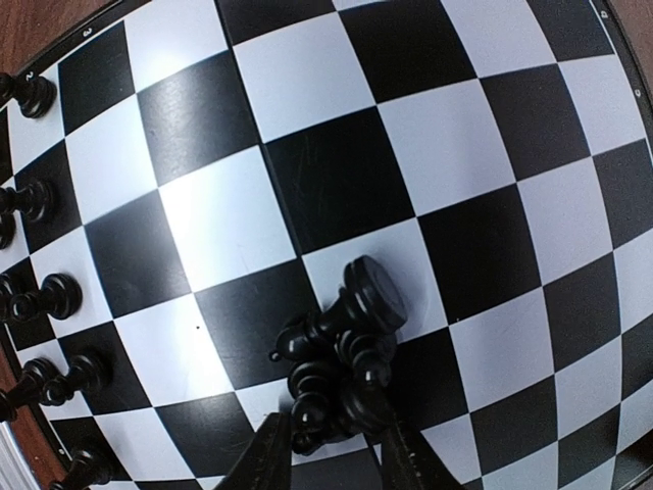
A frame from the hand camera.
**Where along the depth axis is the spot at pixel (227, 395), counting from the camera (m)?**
0.094

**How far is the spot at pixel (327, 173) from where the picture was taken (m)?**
0.088

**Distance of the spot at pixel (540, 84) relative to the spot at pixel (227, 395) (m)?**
0.133

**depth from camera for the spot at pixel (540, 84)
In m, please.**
0.085

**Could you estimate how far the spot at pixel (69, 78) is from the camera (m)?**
0.087

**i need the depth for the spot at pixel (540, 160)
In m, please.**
0.087

